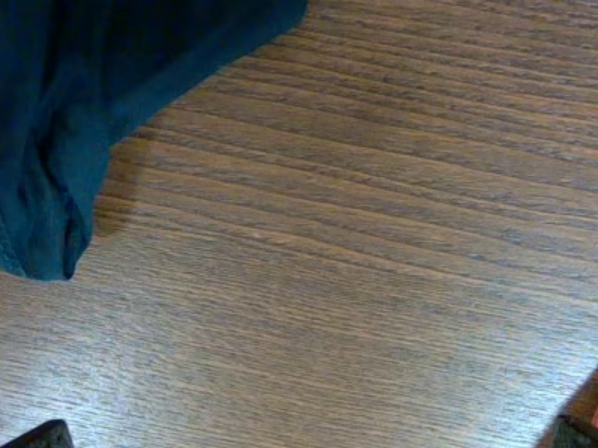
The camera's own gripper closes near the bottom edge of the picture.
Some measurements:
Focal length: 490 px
What's the offset between my fingertips and the navy garment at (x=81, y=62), per axis of my own frame? [centimeters]
5.7 centimeters to the left, 6.6 centimeters up and 6.0 centimeters forward
